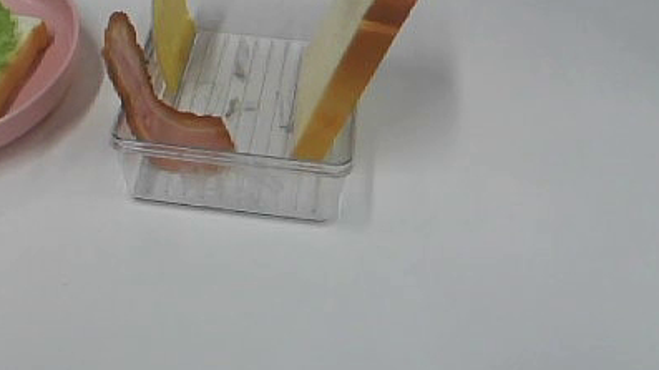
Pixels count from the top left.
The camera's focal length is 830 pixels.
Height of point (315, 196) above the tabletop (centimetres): 2.1
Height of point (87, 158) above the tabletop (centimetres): 0.0
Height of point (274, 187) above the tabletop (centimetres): 2.5
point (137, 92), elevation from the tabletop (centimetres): 5.6
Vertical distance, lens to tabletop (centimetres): 35.0
